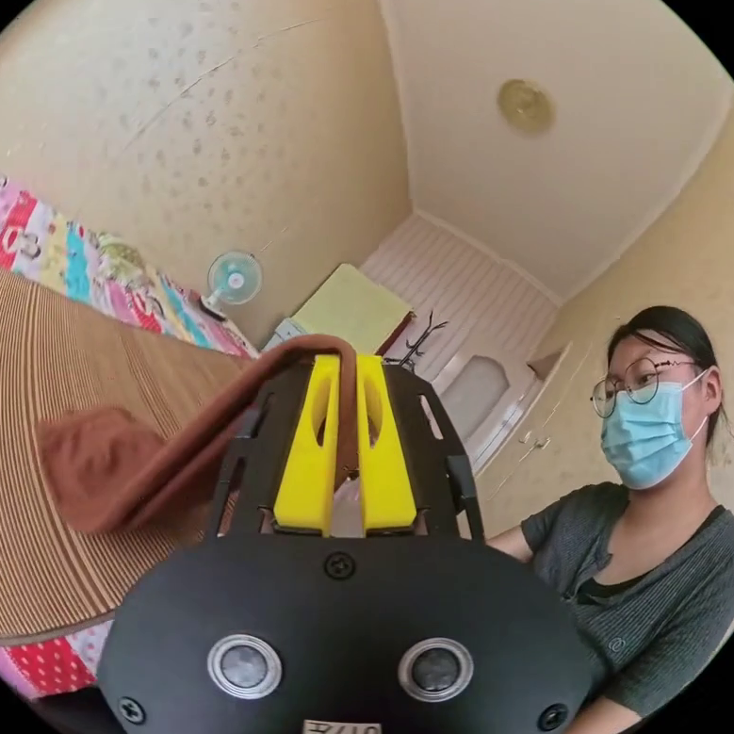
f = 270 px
How far does the camera sit from the point at (258,309)? I need it in feet. Around 7.5 ft.
Not the pixel distance, the real one: how far is the point at (336,166) from the point at (287,234)? I need it in feet. Around 2.4 ft.
Identify the one closer to the camera: the point at (398,497) or the point at (287,234). The point at (398,497).
please estimate depth for the point at (360,188)
I need it in feet. Around 7.3 ft.
Which is at a greater distance from the camera, the point at (336,166) or the point at (480,374)? The point at (480,374).
Find the distance between the point at (423,279) and the camera. I need it in feet. Around 10.0 ft.
